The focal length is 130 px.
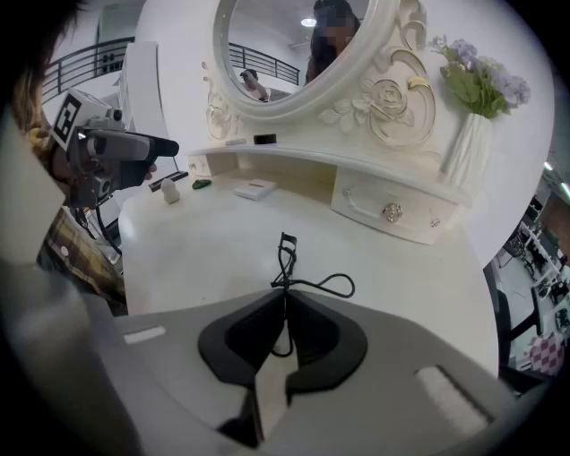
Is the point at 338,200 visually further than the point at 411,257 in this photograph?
Yes

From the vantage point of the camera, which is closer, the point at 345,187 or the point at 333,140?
the point at 345,187

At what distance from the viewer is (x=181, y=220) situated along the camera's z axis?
0.700ft

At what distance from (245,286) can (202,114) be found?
26.64 inches

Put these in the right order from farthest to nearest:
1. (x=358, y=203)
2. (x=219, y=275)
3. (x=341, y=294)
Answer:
(x=358, y=203) → (x=219, y=275) → (x=341, y=294)

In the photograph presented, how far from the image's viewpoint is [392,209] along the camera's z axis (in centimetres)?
13.8

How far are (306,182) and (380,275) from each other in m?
0.250

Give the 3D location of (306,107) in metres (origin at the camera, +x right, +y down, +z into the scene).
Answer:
(0.041, -0.247, 0.216)

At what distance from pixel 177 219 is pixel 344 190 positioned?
0.963 ft

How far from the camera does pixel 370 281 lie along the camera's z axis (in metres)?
0.117

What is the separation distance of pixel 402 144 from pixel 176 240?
0.404 meters

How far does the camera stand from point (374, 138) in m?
0.189

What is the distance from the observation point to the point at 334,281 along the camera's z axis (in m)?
0.121

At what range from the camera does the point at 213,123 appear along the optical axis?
1.231 feet

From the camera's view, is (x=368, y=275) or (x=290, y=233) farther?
(x=290, y=233)

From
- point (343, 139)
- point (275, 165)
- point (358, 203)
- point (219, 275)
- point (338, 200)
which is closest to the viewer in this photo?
point (219, 275)

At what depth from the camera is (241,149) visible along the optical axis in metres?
0.249

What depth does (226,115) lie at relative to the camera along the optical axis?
349 millimetres

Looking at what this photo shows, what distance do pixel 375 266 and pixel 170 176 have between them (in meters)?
0.702

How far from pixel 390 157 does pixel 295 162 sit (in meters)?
0.212

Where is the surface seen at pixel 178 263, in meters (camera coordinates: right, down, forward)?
(-0.134, 0.046, 0.143)

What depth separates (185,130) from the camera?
0.570 meters

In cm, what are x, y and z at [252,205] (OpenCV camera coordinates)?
(-5.9, -4.0, 23.7)
